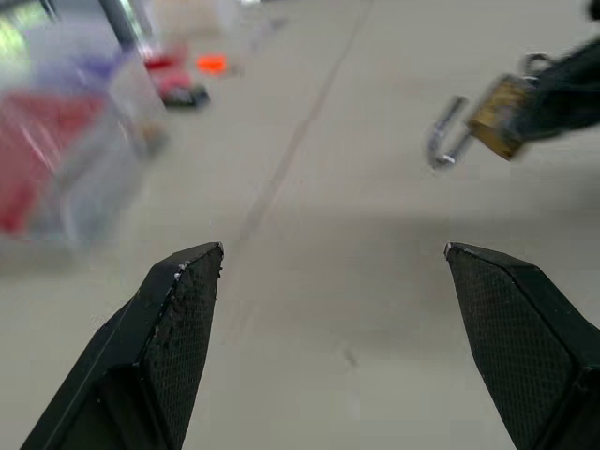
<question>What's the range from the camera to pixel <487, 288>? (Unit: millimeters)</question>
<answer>82 mm.</answer>
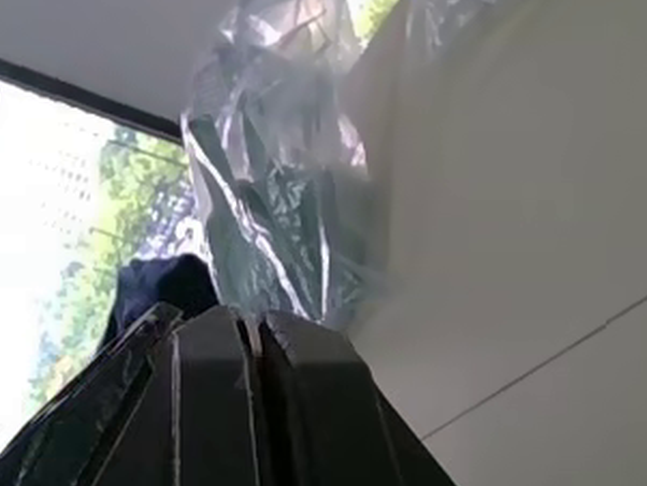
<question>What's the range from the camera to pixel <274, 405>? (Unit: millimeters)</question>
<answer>75 mm.</answer>
